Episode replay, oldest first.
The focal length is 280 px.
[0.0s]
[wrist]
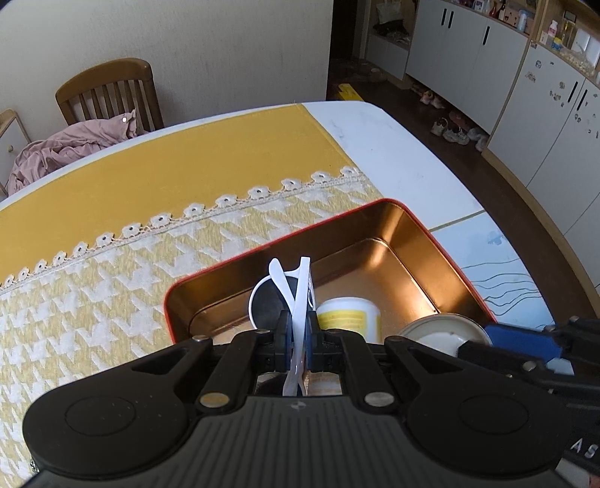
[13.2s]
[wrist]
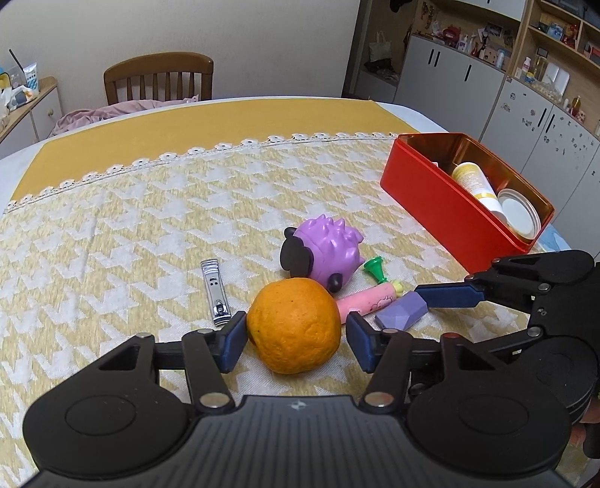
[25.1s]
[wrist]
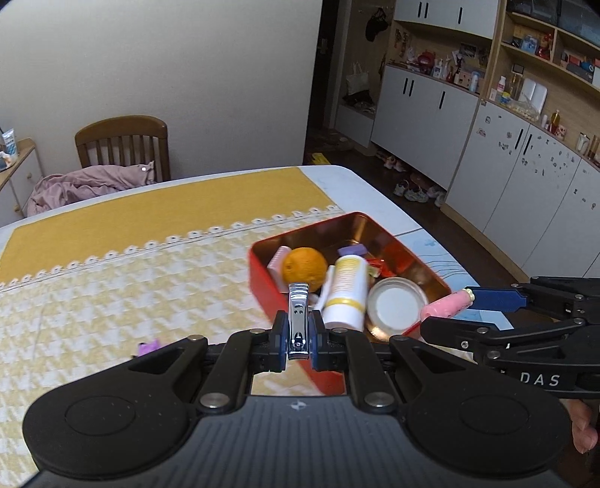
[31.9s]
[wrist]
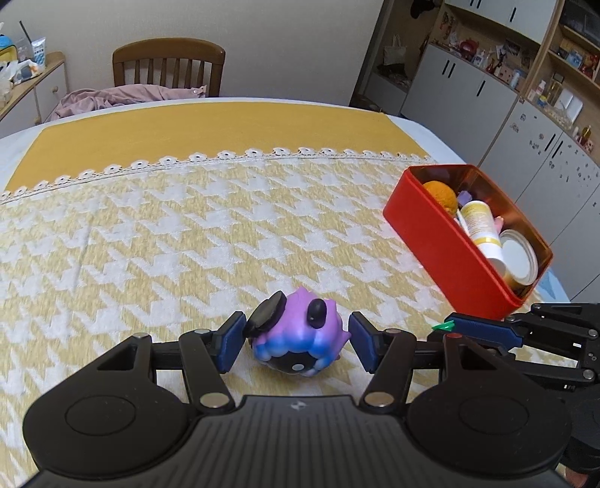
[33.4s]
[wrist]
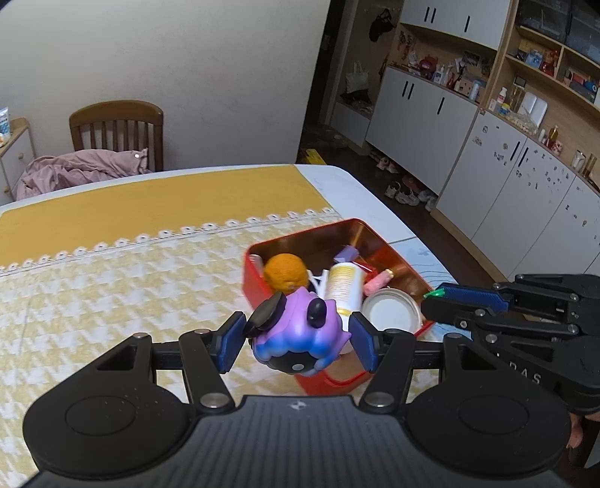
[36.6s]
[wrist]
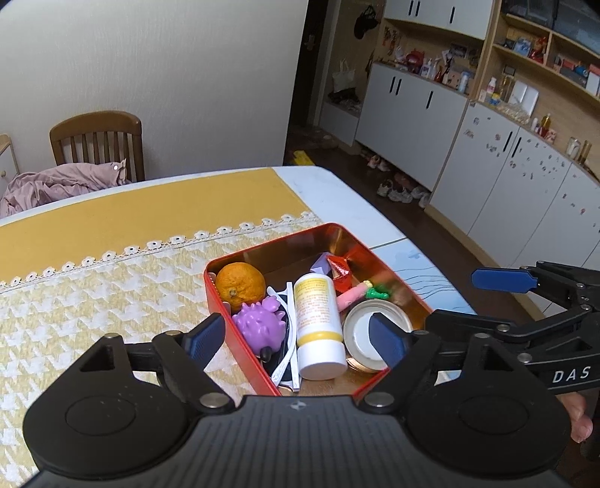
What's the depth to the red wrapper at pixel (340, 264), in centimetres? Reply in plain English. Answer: Its depth is about 35.0 centimeters.
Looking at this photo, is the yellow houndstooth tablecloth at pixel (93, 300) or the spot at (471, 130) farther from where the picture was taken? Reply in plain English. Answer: The spot at (471, 130), by depth.
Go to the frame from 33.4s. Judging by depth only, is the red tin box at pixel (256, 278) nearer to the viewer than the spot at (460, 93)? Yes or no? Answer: Yes
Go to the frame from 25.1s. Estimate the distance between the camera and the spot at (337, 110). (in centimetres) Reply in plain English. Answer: About 287.7 centimeters from the camera.
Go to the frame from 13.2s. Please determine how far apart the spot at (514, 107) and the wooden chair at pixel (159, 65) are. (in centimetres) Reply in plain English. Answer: Roughly 208.9 centimeters.
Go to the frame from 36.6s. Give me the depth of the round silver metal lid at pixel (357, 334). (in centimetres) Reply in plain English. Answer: About 27.1 centimeters from the camera.
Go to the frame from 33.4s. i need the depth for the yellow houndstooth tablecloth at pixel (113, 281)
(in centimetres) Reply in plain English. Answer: Close to 31.0 centimeters.
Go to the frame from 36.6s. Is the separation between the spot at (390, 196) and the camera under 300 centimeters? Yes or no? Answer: Yes
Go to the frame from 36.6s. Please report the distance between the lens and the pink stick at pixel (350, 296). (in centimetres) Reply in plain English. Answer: Somewhere near 30.3 centimeters.
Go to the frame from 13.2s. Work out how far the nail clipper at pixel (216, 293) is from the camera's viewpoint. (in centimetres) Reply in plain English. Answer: That's 18.7 centimeters.
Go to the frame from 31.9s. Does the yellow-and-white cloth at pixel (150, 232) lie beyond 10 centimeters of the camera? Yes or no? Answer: Yes
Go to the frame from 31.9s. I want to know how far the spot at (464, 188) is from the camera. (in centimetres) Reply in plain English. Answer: That's 36.8 centimeters.
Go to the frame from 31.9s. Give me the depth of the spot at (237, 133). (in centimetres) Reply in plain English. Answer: About 35.8 centimeters from the camera.
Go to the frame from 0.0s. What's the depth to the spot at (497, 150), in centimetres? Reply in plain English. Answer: 145.8 centimeters, roughly.
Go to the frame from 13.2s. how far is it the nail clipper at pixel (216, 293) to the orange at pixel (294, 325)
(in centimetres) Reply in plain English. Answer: It comes to 8.0 centimeters.
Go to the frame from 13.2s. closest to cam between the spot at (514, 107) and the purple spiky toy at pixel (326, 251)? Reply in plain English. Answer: That's the purple spiky toy at pixel (326, 251).
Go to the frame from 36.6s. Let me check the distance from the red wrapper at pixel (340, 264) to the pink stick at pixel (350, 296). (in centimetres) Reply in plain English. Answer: Looks like 5.9 centimeters.
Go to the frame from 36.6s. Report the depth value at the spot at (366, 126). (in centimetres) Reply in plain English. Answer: That's 236.9 centimeters.
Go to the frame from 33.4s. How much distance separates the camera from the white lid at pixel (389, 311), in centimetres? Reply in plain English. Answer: It's 31.6 centimeters away.
